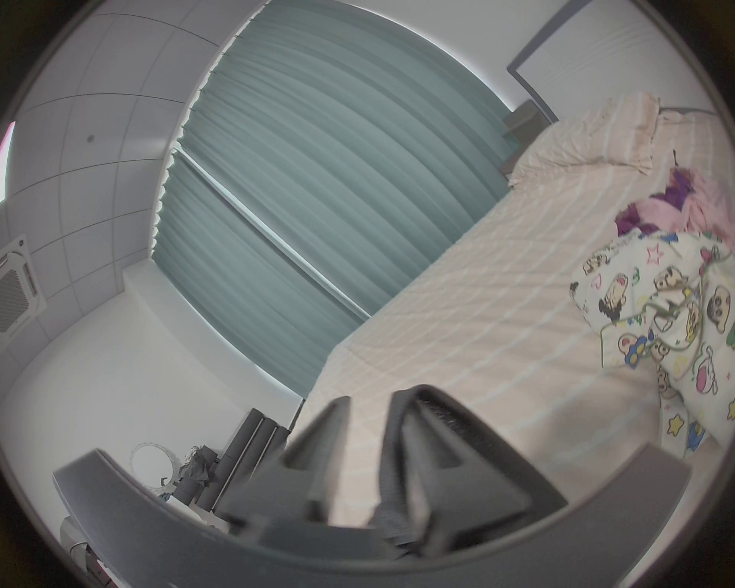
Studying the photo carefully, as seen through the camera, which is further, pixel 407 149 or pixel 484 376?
pixel 407 149

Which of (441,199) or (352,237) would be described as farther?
(352,237)

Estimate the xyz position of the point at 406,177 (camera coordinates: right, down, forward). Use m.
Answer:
(0.251, -0.739, 1.134)

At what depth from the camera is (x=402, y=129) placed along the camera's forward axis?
3.293 feet

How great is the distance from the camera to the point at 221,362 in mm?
1898

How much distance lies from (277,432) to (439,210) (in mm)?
2640

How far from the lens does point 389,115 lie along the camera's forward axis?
3.187 ft

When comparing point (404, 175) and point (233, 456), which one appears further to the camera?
point (233, 456)

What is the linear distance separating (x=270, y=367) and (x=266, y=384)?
221mm

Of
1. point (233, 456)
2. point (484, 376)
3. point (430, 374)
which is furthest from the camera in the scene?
point (233, 456)

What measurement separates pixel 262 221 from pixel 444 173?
1.357m

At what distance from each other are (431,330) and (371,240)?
35.89 inches

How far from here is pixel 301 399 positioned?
2.312 metres

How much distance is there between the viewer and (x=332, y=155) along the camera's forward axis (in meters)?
1.134

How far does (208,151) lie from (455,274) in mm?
2107

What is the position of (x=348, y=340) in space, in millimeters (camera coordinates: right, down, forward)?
(-117, 295, 1260)

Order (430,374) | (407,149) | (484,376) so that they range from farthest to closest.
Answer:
(407,149) → (430,374) → (484,376)

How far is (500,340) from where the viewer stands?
0.355 metres

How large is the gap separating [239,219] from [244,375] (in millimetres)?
1719

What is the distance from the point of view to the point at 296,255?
1.471 m

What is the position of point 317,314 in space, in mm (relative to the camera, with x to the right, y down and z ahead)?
(-429, 172, 1699)

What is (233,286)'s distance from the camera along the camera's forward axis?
174.9cm

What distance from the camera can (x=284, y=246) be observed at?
1448mm
